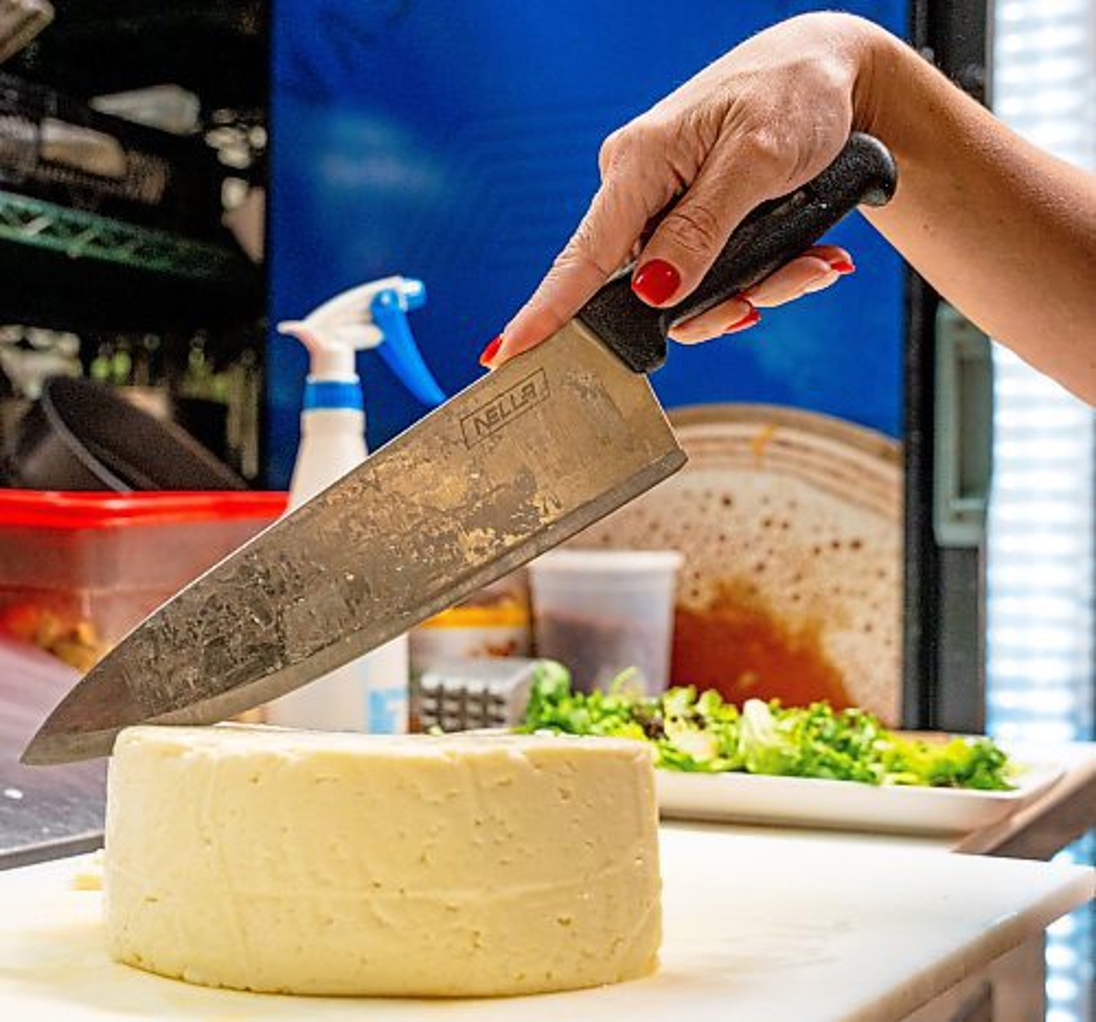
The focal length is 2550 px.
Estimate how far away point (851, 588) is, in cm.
163.3
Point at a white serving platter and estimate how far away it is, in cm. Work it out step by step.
Pixel: (847, 803)
Edge pixels: (658, 799), (1040, 795)
Size in pixels = sqrt((1040 - 658)^2 + (799 - 795)^2) = 382 px
Real size ≈ 18.8 cm
Depth = focal length * real size / size in pixels = 2550 * 18.8 / 382 = 125.5 cm
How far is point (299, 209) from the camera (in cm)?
189.5
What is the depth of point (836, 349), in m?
1.65
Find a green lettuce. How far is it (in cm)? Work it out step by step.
Pixel: (761, 735)
Edge pixels: (529, 700), (1011, 775)
Size in pixels = sqrt((1011 - 529)^2 + (775 - 700)^2) = 488 px
Real size ≈ 25.3 cm
Depth = focal length * real size / size in pixels = 2550 * 25.3 / 488 = 132.2 cm
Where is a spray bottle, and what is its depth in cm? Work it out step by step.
Pixel: (332, 461)
Edge pixels: (345, 729), (362, 286)
Size in pixels = sqrt((362 - 345)^2 + (729 - 286)^2) = 443 px
Real size ≈ 23.9 cm
Depth = focal length * real size / size in pixels = 2550 * 23.9 / 443 = 137.6 cm
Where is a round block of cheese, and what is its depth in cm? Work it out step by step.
Pixel: (380, 862)
Edge pixels: (108, 854), (656, 871)
Size in pixels = sqrt((656 - 108)^2 + (871 - 854)^2) = 548 px
Real size ≈ 20.4 cm
Depth = focal length * real size / size in pixels = 2550 * 20.4 / 548 = 94.9 cm
